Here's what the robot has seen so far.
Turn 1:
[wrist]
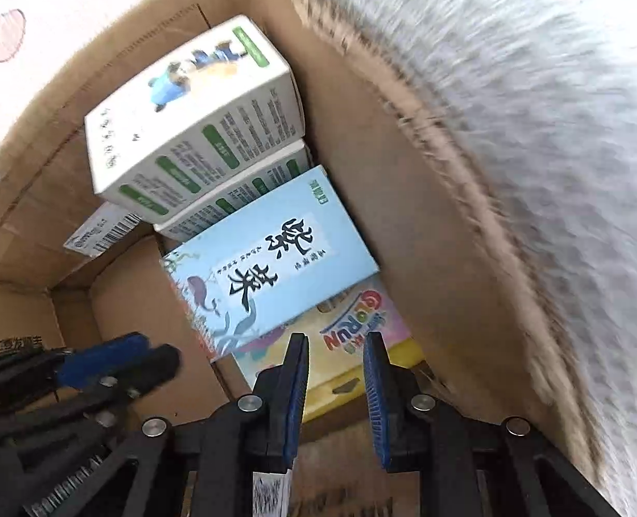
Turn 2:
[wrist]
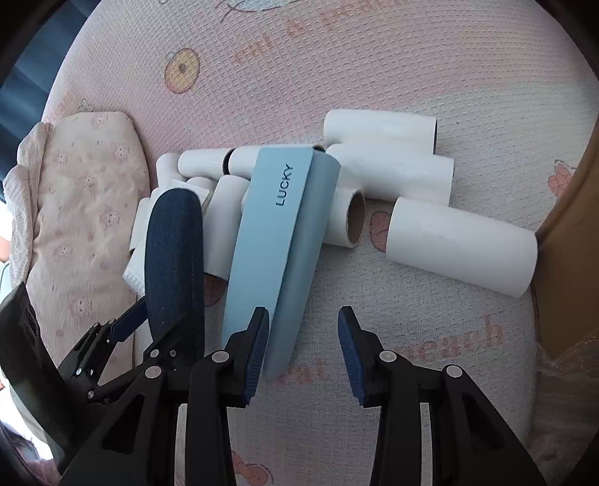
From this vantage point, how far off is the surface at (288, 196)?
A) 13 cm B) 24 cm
A

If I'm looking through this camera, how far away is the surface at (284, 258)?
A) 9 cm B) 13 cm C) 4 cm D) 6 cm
B

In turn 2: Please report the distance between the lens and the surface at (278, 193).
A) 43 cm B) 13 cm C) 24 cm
B

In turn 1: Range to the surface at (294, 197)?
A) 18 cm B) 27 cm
A

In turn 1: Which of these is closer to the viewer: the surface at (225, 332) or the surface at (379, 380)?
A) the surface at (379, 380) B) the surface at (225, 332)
A

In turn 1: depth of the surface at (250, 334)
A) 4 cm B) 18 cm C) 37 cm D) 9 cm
B

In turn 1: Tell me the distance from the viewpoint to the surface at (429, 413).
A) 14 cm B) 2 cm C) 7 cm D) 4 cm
C

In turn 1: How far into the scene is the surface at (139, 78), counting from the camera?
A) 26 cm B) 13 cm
B

